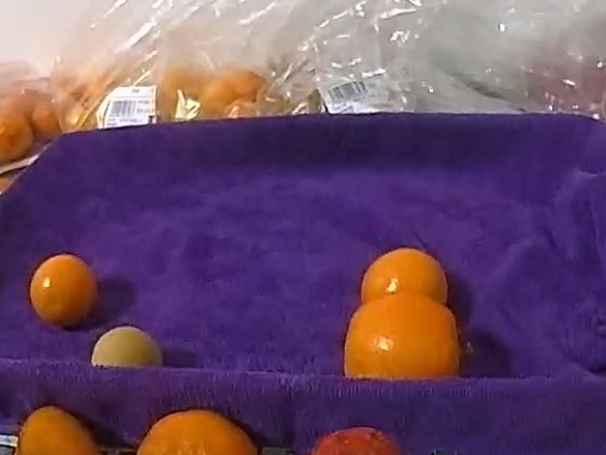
To tow the yellow-green fruit at column 125, row 346 farther from the orange at column 401, row 333, which way should the robot drag it, right or left? left
After the wrist spins the camera half a turn around its viewing axis, where would the yellow-green fruit at column 125, row 346 be relative to the orange at column 401, row 333: right or left? right
